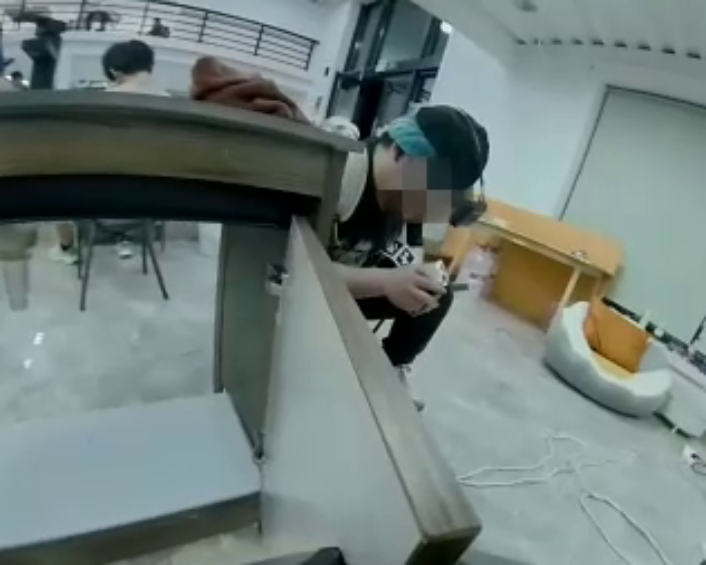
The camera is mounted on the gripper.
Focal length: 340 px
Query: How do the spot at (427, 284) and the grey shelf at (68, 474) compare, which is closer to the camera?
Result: The grey shelf at (68, 474)
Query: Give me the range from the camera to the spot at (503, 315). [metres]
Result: About 2.925 metres
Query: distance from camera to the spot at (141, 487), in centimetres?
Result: About 44.5 centimetres
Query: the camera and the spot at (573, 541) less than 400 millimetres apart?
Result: No
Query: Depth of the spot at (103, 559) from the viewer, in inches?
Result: About 14.8 inches
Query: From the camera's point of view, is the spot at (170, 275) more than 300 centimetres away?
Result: No
